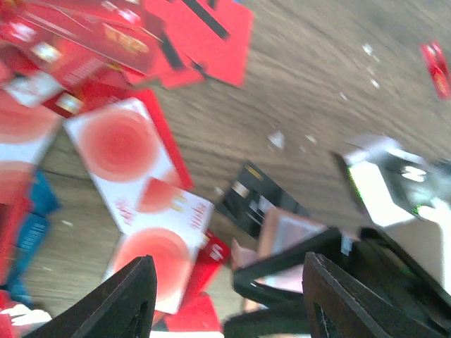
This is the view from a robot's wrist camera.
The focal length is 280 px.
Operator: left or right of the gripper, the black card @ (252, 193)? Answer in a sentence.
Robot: The side of the gripper that the black card @ (252, 193) is on is the right.
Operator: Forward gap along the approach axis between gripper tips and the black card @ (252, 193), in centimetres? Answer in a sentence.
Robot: In the gripper's forward direction, the gap from the tips to the black card @ (252, 193) measures 14 cm.
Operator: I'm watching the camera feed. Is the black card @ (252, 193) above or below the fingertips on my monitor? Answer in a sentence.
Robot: The black card @ (252, 193) appears above the fingertips in the photo.
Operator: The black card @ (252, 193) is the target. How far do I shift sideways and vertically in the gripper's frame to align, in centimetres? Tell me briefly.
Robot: You'd move 2 cm to the right and 5 cm down.
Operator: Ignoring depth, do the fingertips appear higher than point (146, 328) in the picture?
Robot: Yes.
